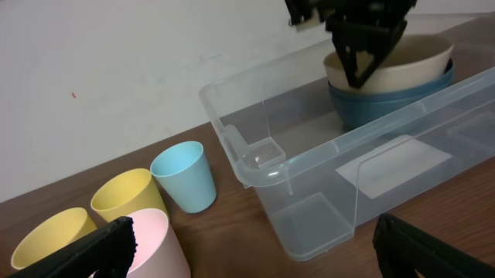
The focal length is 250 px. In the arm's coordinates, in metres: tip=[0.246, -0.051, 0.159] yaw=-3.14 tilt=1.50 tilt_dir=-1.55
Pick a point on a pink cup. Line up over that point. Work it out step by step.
Pink cup: pixel (160, 262)
Going straight down, the gripper lands: below the image
Offset right in the image ~ -0.107 m
Offset up in the image ~ 0.069 m
Image right, in the arm's axes = (cos(yaw), sin(yaw)) = (cos(-3.14), sin(-3.14)) = (-1.000, -0.002)
Image up, in the arm's axes = (-sin(yaw), cos(yaw)) = (0.002, -1.000)
Move = offset right * image right + offset up * image up = -0.107 * (-1.000, -0.002) + 0.069 * (0.002, -1.000) = (0.107, -0.069) m
New position = tip + move = (0.246, -0.051) + (0.107, -0.069) = (0.353, -0.120) m
Length of the move = sqrt(0.107**2 + (-0.069)**2) = 0.127 m
Lined up to begin with (within 0.02 m)? 0.127 >= 0.02, so no
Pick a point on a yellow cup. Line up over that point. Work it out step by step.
Yellow cup: pixel (126, 189)
Going straight down, the gripper lands: below the image
Offset right in the image ~ -0.205 m
Offset up in the image ~ 0.199 m
Image right, in the arm's axes = (cos(yaw), sin(yaw)) = (cos(-3.14), sin(-3.14)) = (-1.000, -0.002)
Image up, in the arm's axes = (-sin(yaw), cos(yaw)) = (0.002, -1.000)
Move = offset right * image right + offset up * image up = -0.205 * (-1.000, -0.002) + 0.199 * (0.002, -1.000) = (0.205, -0.199) m
New position = tip + move = (0.246, -0.051) + (0.205, -0.199) = (0.451, -0.250) m
Length of the move = sqrt(0.205**2 + (-0.199)**2) = 0.286 m
Lined up to begin with (within 0.02 m)? 0.286 >= 0.02, so no
